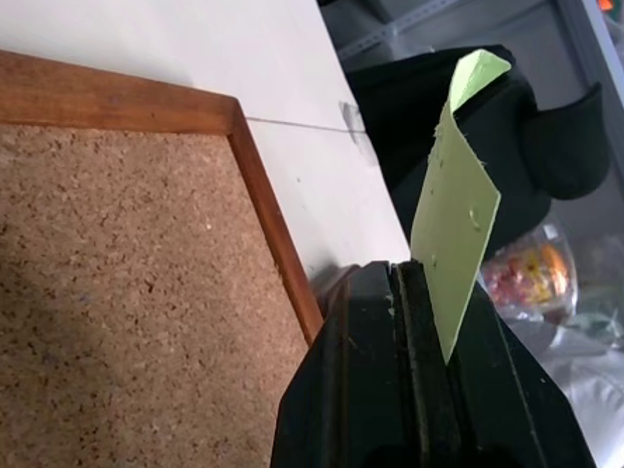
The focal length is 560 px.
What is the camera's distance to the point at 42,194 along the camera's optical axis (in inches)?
5.82

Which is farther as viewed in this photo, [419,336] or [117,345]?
[117,345]

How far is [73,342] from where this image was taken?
142 millimetres

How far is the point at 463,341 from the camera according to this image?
6.7cm

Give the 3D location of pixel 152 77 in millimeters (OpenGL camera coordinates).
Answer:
(-66, 65, -233)

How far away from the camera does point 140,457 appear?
147 mm

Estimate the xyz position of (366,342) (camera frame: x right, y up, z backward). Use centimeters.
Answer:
(0.7, -1.3, -6.6)

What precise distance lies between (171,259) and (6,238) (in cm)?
5.9

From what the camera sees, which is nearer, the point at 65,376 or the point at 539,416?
the point at 539,416

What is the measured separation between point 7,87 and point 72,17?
0.203 ft

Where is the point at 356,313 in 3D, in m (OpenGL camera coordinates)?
(0.006, -0.010, -0.070)

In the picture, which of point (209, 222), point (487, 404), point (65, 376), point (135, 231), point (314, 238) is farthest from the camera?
point (314, 238)

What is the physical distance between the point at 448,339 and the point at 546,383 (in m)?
0.012

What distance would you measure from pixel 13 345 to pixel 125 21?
0.148 m

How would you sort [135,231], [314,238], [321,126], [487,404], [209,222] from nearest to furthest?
[487,404] → [135,231] → [209,222] → [314,238] → [321,126]

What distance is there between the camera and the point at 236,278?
0.220m

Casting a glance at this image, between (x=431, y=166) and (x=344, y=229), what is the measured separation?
31.7cm

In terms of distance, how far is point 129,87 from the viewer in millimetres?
190

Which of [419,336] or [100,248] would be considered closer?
[419,336]

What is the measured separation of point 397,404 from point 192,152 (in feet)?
0.590

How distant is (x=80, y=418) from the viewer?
0.136 meters

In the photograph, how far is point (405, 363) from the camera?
66mm

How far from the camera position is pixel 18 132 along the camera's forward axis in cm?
14.7
